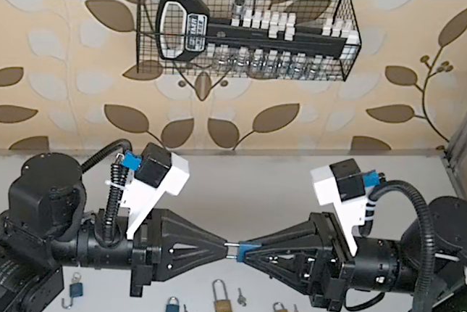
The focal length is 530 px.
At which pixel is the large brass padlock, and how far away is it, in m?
(223, 306), 0.975 m
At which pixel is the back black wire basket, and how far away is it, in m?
(233, 17), 0.833 m
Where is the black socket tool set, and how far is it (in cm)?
(253, 40), 84.7 cm
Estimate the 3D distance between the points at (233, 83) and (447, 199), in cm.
68.0
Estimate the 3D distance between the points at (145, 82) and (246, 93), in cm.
21.6
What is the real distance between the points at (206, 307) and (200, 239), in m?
0.456
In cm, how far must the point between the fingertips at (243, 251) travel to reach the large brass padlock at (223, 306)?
42.2
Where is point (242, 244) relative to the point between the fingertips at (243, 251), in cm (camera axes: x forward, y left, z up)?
-0.4, 0.1, 0.8
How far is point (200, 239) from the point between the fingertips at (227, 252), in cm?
3.9
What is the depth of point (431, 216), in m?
0.498
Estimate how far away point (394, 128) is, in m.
1.208
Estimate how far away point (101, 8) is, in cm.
99.1
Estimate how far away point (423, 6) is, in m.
0.987
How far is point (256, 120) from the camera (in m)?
1.202
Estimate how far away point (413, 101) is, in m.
1.157
